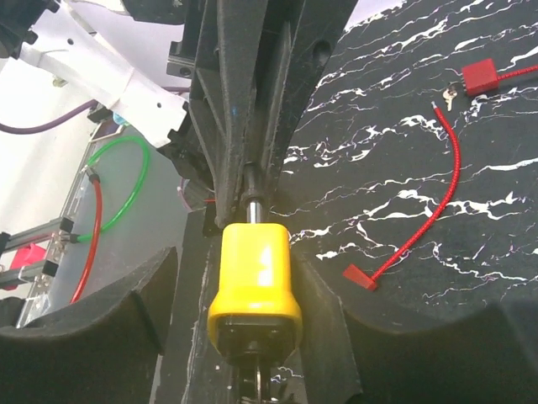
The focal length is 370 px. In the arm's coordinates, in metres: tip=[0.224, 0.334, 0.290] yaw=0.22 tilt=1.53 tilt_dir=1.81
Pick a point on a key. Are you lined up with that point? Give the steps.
Key: at (255, 383)
Spot straight below the gripper: (392, 376)
Error right in the image ≈ 0.010 m (measured parallel to the ground, though from here the point appears left of the landing spot)
Error up in the image ≈ -0.051 m
Image right, in the arm's axes = (cos(yaw), sin(yaw)) = (cos(0.22), sin(0.22)) = (0.976, 0.218)
Image up, in the arm's axes = (-sin(yaw), cos(yaw)) = (-0.218, 0.976)
Move = error right * image right + error up * image up = 0.010 * (0.976, 0.218) + (-0.051) * (-0.218, 0.976) = (0.021, -0.048) m
Goal = tip + move = (0.224, 0.334) + (0.021, -0.048) = (0.245, 0.286) m
Distance to move = sqrt(0.021^2 + (-0.048)^2) = 0.052 m
Lined up (within 0.02 m)? 0.052 >= 0.02, so no
